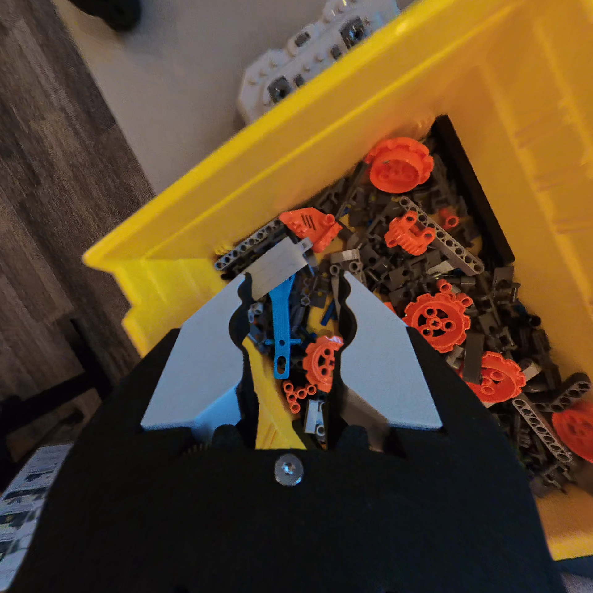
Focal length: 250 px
Operator: Find the depth of the large orange wheel at column 399, row 170. Use cm. A rough figure will do. Digits only.
Robot: 15
Operator: In this picture, how far from the camera is the blue lever at column 280, row 327? Use cm. A rough figure will do. Digits only.
Robot: 19
Operator: What's the distance from my viewpoint to the grey panel at column 279, row 266? Use cm. A rough figure will do. Digits only.
Robot: 18
Operator: If you measured from the camera, how much farther would point column 30, row 308 be than the smaller orange gear at column 322, row 361? Use cm. A rough figure will do. Digits only.
Robot: 100
Operator: In this picture, how far from the camera is the toothed orange wheel at column 436, row 321? Use cm. A rough figure will do. Digits only.
Robot: 17
Operator: Could you tell me how far apart the large orange wheel at column 399, row 170 and the smaller orange gear at column 322, row 361 really are? Use cm. A rough figure will do. Digits only.
Robot: 14
Operator: the camera and the yellow bin at column 288, row 154 less than 6cm apart? Reply YES or NO.
Robot: NO
Operator: Is point column 336, row 173 at less than 10cm from the camera? Reply YES or NO.
Robot: NO
